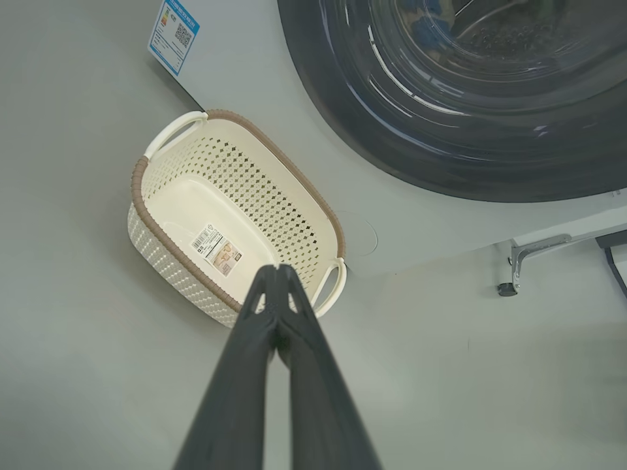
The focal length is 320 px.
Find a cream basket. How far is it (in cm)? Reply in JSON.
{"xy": [217, 180], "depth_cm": 54.0}
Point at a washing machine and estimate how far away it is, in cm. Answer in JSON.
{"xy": [479, 119], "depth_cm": 36.3}
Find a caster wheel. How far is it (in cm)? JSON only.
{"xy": [505, 288], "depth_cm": 111.0}
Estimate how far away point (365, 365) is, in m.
0.627
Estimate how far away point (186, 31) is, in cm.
48.3
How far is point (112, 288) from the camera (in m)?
0.418
